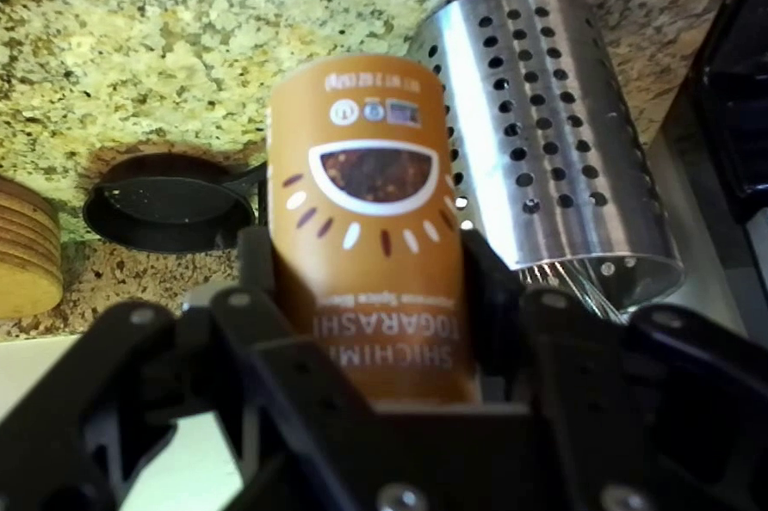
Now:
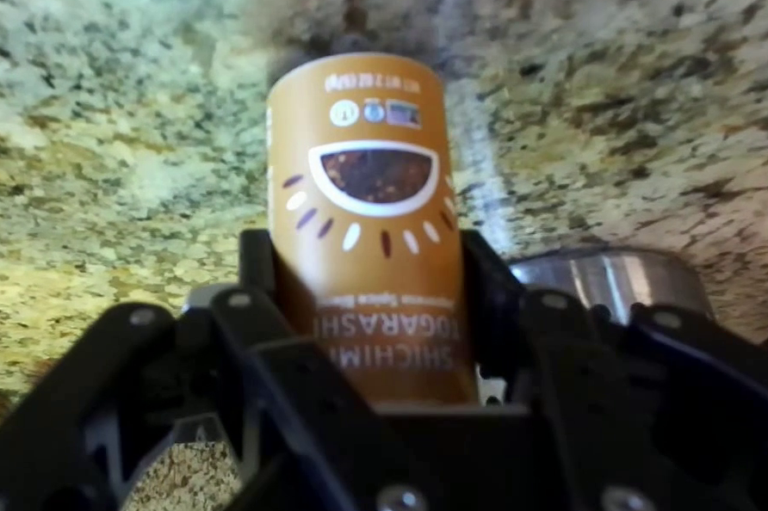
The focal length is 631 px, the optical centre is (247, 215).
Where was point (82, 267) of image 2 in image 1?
[141, 12]
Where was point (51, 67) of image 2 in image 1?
out of view
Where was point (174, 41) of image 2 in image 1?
out of view
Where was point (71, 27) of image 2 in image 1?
out of view
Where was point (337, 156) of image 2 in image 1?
moved
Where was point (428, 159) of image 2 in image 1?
moved
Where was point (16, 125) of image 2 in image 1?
out of view
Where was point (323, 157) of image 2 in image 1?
moved
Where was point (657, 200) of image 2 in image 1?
out of view
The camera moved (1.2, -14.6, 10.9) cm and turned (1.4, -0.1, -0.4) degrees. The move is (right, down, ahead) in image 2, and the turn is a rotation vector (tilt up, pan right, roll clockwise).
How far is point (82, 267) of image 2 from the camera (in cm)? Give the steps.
In image 1: (141, 12)
Lens distortion: small
With the camera's turn undone = (141, 12) rotated by (-1.4, 0.1, 0.4) degrees = (144, 28)
Disparity in y = 28 - 267 = -239 px
Pixels from centre = 28 - 215 = -187 px
Depth = (focal length * move down - pixels from centre * move ahead) / disparity = (631 * (-14.6) - (-187) * 10.9) / (-239) = (-9212.6 - (-2038.3)) / (-239) = -7174.3 / (-239) = 30.0 cm
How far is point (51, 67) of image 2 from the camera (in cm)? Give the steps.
In image 1: out of view, so can't triangulate
Depth by eye ~ 17.5 cm
